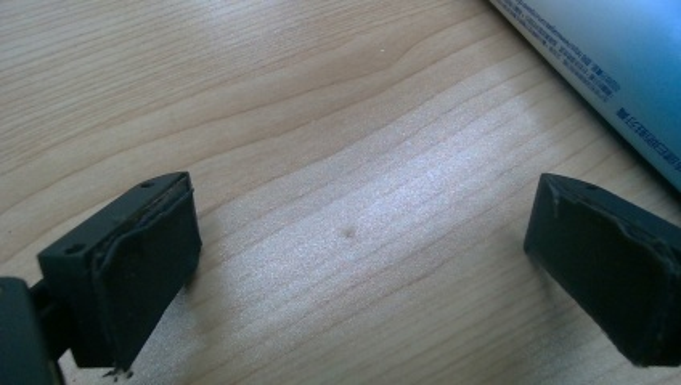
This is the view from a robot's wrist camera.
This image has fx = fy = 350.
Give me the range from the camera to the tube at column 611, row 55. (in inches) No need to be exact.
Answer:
4 inches from the camera.
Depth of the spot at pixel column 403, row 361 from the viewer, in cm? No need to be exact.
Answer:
I'd estimate 9 centimeters.
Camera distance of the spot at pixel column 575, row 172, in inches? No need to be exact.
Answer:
It's roughly 4 inches from the lens.
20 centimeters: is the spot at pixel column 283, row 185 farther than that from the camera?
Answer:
no
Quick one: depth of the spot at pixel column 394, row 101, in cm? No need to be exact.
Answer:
The camera is 12 centimeters from the spot at pixel column 394, row 101.
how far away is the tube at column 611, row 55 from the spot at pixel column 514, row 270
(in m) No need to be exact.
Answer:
I'd say 0.07 meters.
